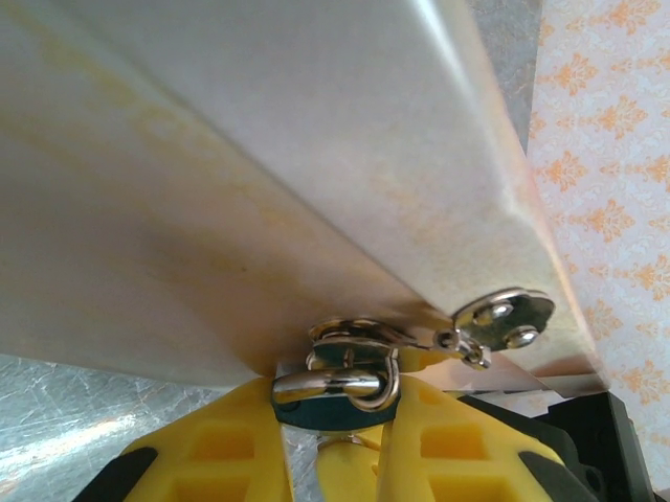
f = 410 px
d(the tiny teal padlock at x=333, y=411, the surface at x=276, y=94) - 6.5 cm.
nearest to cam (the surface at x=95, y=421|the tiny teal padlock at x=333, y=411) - The tiny teal padlock at x=333, y=411.
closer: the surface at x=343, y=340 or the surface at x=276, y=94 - The surface at x=276, y=94.
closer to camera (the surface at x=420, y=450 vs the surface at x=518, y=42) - The surface at x=420, y=450.
